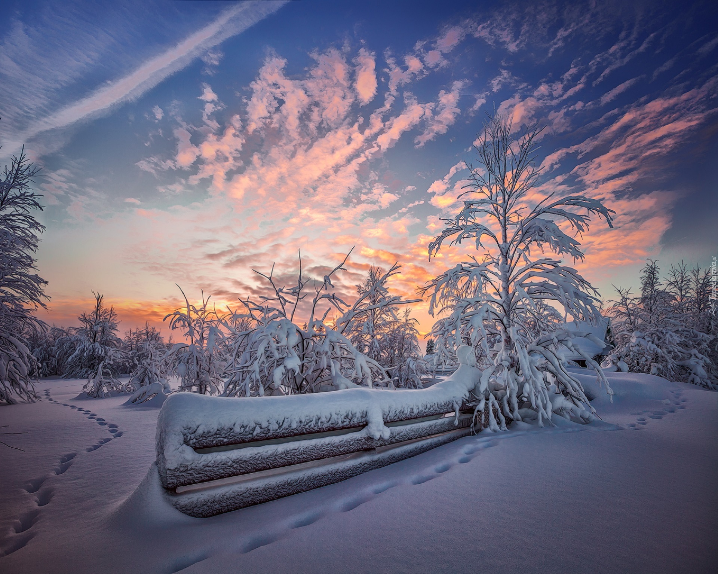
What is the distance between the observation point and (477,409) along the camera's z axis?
443cm

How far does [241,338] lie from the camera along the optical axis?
507cm

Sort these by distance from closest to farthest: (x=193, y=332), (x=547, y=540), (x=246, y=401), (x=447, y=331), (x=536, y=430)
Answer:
1. (x=547, y=540)
2. (x=246, y=401)
3. (x=536, y=430)
4. (x=447, y=331)
5. (x=193, y=332)

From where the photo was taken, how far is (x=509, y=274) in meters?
5.42

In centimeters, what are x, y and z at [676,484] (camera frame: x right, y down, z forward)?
(265, 165, 247)

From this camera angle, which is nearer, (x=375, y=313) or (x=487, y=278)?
(x=487, y=278)

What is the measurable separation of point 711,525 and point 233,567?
116 inches

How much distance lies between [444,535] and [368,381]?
2.73m

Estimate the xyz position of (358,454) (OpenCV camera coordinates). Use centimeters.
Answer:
(0, 178, 316)

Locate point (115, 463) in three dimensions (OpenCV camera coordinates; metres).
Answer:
(-2.97, 2.15, 3.61)

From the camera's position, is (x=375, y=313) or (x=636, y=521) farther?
(x=375, y=313)

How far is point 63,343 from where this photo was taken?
22.6 meters

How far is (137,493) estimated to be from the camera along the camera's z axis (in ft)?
7.40

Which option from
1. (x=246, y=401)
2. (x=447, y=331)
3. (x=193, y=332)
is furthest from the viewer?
(x=193, y=332)

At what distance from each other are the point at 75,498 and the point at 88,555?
3.98 feet

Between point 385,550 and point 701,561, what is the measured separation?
1.66 metres

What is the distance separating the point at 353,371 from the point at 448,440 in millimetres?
1923

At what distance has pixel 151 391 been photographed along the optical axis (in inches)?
384

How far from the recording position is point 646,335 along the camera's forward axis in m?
13.8

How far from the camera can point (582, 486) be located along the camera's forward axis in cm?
246

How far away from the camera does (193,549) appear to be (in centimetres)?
185

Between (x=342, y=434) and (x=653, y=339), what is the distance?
17697mm

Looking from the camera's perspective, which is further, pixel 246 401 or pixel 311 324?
pixel 311 324
